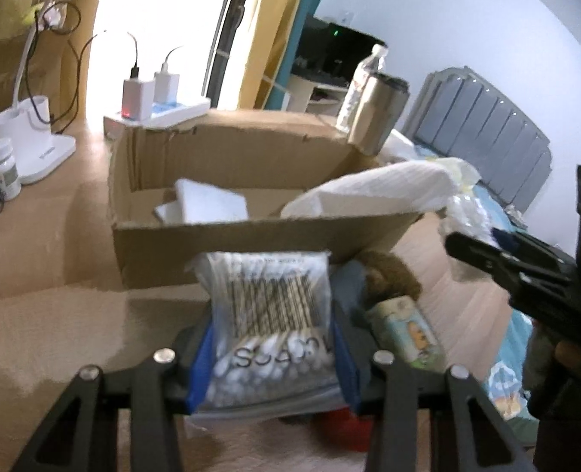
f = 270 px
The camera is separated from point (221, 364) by 9.4 centimetres.
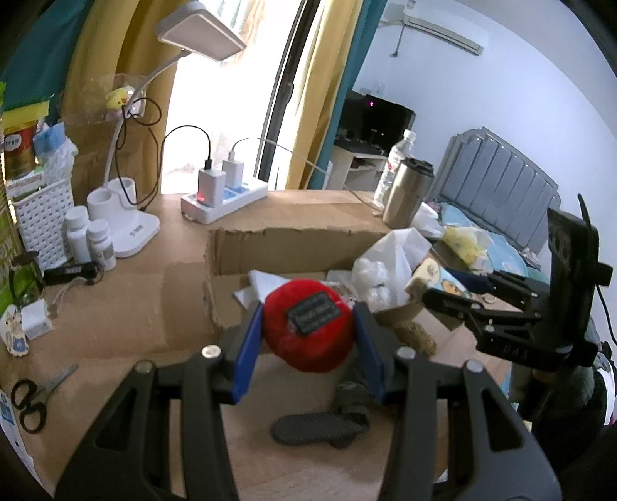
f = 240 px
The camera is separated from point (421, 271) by 19.6 centimetres.
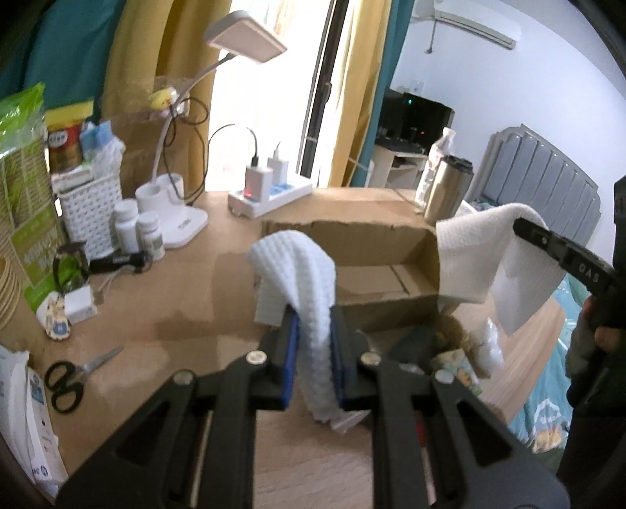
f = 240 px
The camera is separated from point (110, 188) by 22.3 centimetres.
